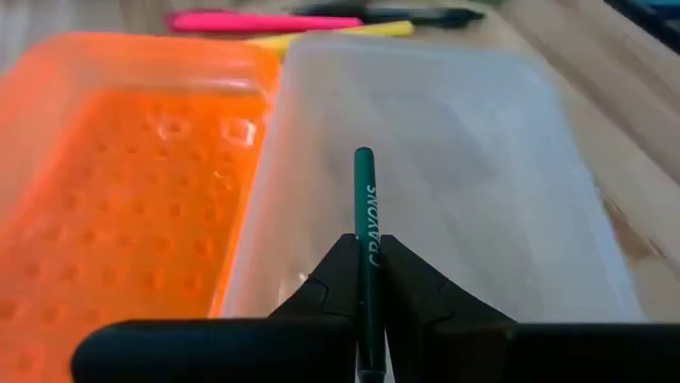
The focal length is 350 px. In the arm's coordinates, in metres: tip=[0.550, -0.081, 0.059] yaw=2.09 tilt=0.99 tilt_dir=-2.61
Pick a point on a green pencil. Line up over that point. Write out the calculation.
Green pencil: pixel (364, 202)
Going straight down, the gripper lands at: (374, 254)
Offset right in the image ≈ -0.003 m
Offset up in the image ≈ 0.011 m
Image right, in the arm's axes = (cos(yaw), sin(yaw)) = (cos(2.09), sin(2.09)) = (-0.496, 0.868)
Image up, in the arm's axes = (-sin(yaw), cos(yaw)) = (-0.868, -0.496)
Move = offset right × image right + offset up × image up = -0.003 × (-0.496, 0.868) + 0.011 × (-0.868, -0.496) = (-0.008, -0.008) m
Goal = tip + move = (0.550, -0.081) + (-0.008, -0.008) = (0.542, -0.089) m
Distance to move = √((-0.008)² + (-0.008)²) = 0.011 m
Lined up before the move (within 0.02 m)? 0.011 < 0.02, so yes
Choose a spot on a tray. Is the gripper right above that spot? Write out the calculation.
Tray: pixel (469, 160)
Going straight down, the gripper lands at: (374, 254)
Offset right in the image ≈ 0.060 m
Offset up in the image ≈ 0.080 m
Image right, in the arm's axes = (cos(yaw), sin(yaw)) = (cos(2.09), sin(2.09)) = (-0.496, 0.868)
Image up, in the arm's axes = (-sin(yaw), cos(yaw)) = (-0.868, -0.496)
Move = offset right × image right + offset up × image up = 0.060 × (-0.496, 0.868) + 0.080 × (-0.868, -0.496) = (-0.099, 0.012) m
Goal = tip + move = (0.550, -0.081) + (-0.099, 0.012) = (0.451, -0.069) m
Distance to move = √((-0.099)² + 0.012²) = 0.100 m
Lined up (within 0.02 m)? 0.100 ≥ 0.02, so no
